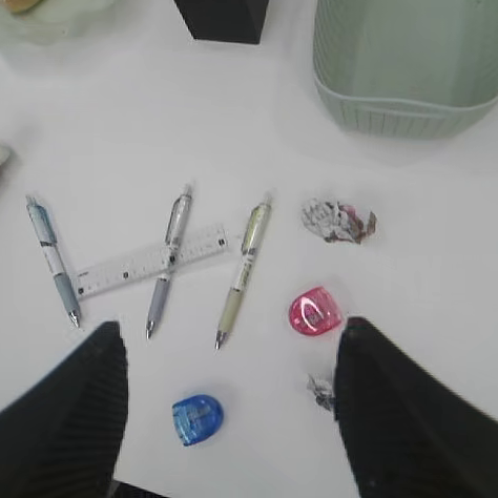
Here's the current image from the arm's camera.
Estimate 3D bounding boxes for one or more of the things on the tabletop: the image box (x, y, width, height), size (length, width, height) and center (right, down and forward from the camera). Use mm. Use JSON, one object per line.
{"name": "crumpled candy wrapper", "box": [302, 199, 75, 45], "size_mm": [64, 35, 27], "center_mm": [77, -24, 450]}

